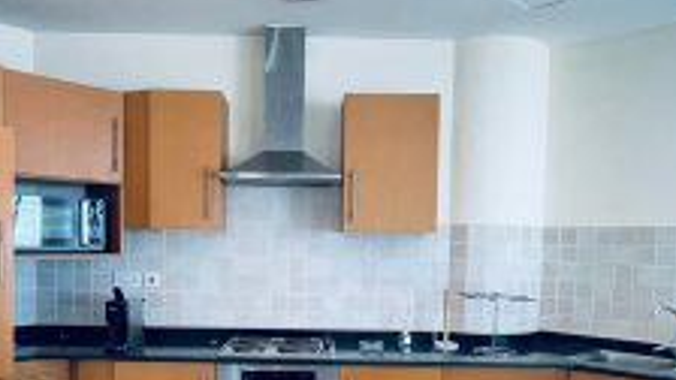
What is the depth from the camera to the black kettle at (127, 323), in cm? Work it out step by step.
Edge pixels: (119, 285), (119, 353)
Physical span across the view ≈ 33.7 cm
Span in the image = 353 - 285 = 68 px
Focal length ≈ 670 px
Distance from the camera = focal length × physical span / span in the image = 670 × 33.7 / 68 = 332.0 cm
